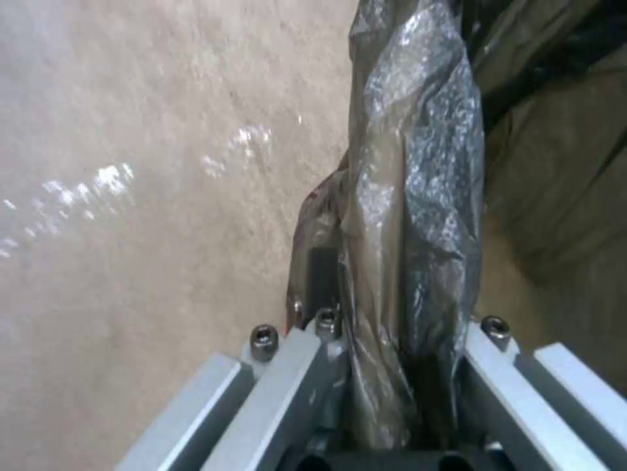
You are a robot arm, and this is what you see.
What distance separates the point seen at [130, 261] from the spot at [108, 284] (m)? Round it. 0.03
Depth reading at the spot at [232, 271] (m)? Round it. 0.38
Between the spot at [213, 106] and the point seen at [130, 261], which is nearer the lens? point seen at [130, 261]
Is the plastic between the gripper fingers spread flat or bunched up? It is bunched up and wrinkled.
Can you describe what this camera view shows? A gripper with silver metal fingers reaches in from the bottom of the view, with thin, see-through dark plastic bunched up between them. Behind it is a beige surface with some bright, shiny reflections on the left. More dark plastic hangs over the right side.
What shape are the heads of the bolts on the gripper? Round, with a hole in the middle
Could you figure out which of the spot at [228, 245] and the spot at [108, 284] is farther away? spot at [228, 245]
